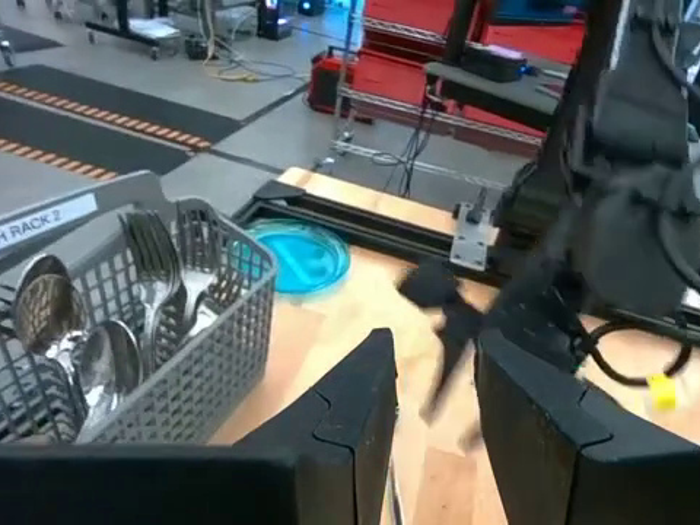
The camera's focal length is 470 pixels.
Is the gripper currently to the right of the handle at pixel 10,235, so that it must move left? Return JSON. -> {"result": true}
